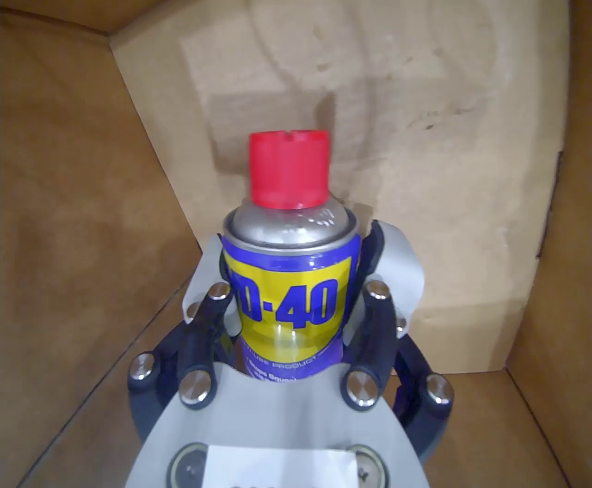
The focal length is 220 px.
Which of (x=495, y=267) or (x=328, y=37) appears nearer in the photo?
(x=328, y=37)

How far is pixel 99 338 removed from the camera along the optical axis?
8.9cm

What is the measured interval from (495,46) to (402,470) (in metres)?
0.156

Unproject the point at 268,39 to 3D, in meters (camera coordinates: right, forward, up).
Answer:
(-0.009, 0.099, 0.093)

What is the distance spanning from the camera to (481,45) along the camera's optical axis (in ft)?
0.277

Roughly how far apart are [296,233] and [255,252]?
0.052ft

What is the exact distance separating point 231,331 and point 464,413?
0.649ft

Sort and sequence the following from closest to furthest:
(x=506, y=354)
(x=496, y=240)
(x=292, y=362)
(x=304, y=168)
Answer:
1. (x=304, y=168)
2. (x=292, y=362)
3. (x=496, y=240)
4. (x=506, y=354)

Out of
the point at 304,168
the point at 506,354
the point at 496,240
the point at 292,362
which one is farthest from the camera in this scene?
the point at 506,354

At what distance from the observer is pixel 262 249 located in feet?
0.255

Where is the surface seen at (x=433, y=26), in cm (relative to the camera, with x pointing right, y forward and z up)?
(6.3, 8.5, 9.2)

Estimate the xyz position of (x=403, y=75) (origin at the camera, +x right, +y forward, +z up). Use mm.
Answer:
(54, 96, 75)

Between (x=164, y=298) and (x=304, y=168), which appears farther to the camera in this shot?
(x=164, y=298)

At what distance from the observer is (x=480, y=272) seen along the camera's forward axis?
134mm

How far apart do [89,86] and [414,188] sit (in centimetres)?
17.2

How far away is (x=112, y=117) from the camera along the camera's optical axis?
109 mm

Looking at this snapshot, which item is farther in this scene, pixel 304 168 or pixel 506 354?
pixel 506 354

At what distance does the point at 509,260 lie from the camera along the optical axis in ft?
0.416

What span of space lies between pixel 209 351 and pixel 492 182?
15.4cm

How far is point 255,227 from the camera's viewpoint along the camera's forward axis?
3.24 inches

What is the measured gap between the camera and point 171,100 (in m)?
0.119

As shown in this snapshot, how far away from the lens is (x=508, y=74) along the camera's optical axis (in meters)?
0.087
